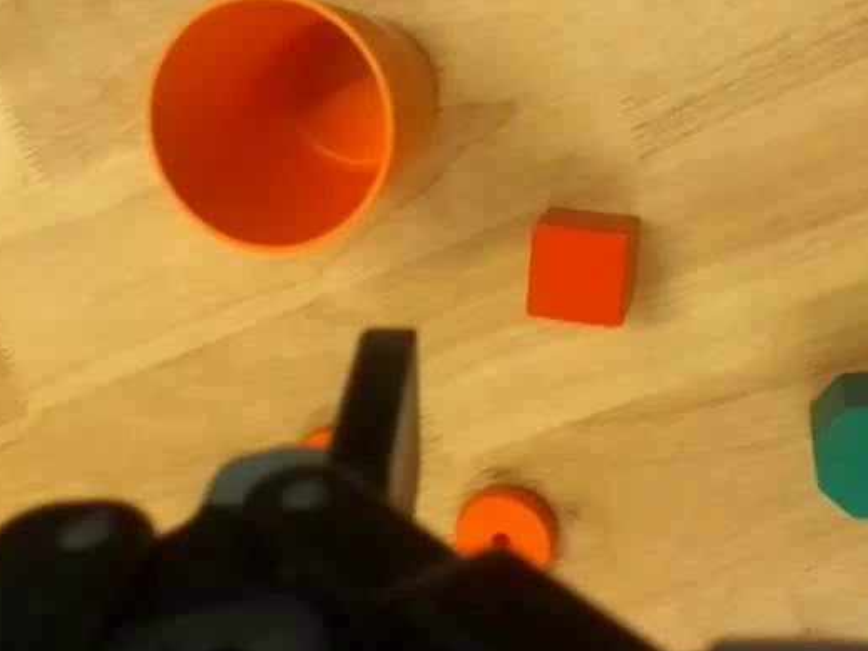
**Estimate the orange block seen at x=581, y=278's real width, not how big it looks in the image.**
3.5 cm

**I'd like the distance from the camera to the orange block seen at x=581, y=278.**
40.2 cm

